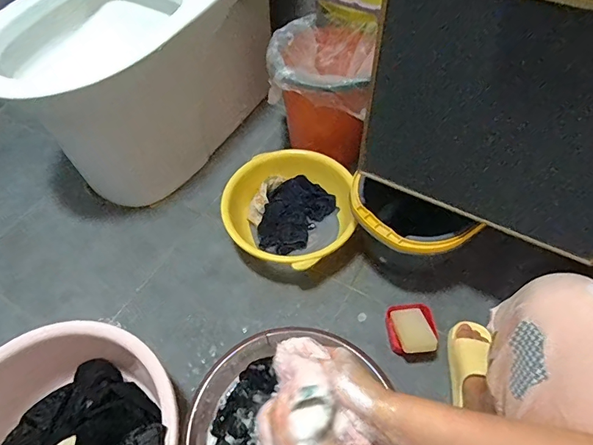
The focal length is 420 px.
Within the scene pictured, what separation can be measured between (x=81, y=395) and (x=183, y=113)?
2.150 ft

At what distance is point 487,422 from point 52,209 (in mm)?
1045

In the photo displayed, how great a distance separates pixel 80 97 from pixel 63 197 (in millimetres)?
284

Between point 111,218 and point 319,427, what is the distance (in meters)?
0.828

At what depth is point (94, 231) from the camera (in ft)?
3.327

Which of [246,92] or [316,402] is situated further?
[246,92]

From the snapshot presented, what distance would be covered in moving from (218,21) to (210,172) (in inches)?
14.16

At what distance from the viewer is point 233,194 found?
3.022 feet

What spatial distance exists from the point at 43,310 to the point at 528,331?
937mm

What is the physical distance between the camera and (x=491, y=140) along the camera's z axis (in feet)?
2.036

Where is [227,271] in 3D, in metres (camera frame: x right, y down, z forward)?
(-0.155, 0.109, 0.935)

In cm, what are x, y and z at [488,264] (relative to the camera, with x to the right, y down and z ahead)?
(37.5, 8.3, 83.9)

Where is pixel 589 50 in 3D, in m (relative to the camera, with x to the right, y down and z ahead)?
(0.296, -0.173, 0.442)

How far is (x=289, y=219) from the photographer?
0.971 m

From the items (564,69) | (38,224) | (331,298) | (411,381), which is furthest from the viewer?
(38,224)

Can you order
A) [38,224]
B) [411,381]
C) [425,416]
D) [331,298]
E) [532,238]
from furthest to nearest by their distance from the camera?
[38,224] > [331,298] > [411,381] > [532,238] > [425,416]

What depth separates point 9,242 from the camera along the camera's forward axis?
0.987 meters

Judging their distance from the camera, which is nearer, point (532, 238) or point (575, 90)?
point (575, 90)

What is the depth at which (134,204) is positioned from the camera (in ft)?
3.369

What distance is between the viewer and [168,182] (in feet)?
3.429

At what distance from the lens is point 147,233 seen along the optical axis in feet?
3.285

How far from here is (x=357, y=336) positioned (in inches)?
32.68

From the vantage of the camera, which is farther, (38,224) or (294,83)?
(38,224)
